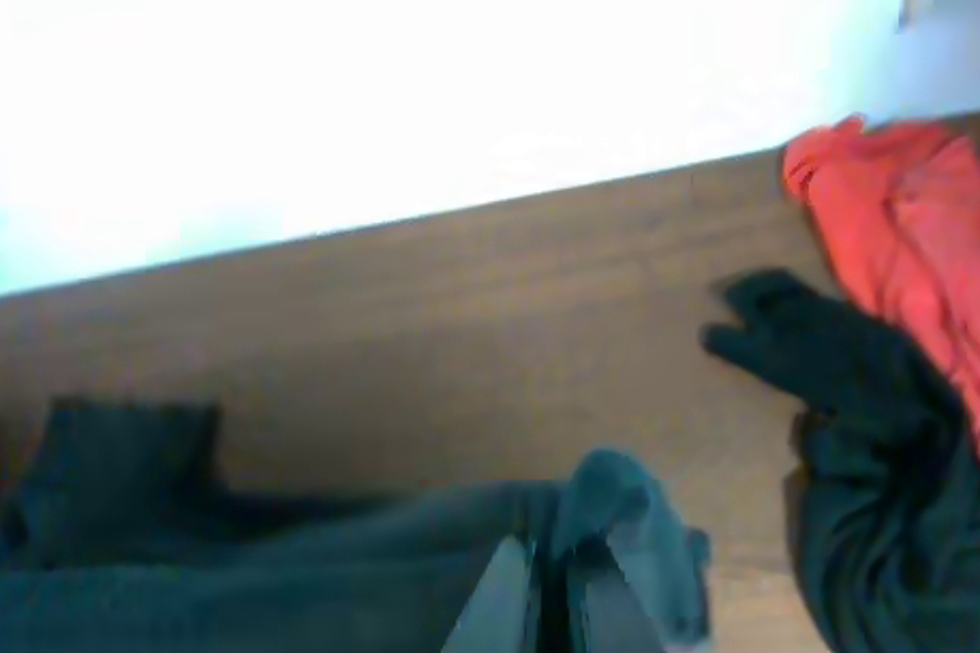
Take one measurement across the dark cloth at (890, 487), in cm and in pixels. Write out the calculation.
Real span ≈ 13.6 cm
Opposite edges: (802, 522), (977, 453)
Span in pixels = √((977 − 802)² + (522 − 453)²) = 188 px
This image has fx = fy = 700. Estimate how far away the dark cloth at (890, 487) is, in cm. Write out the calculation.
Depth = focal length × real span / span in pixels = 700 × 13.6 / 188 = 50.6 cm
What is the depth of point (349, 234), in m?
0.780
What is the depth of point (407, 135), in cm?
68.6
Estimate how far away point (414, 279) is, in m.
0.733
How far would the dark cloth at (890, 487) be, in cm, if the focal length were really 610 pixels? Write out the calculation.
Depth = focal length × real span / span in pixels = 610 × 13.6 / 188 = 44.1 cm
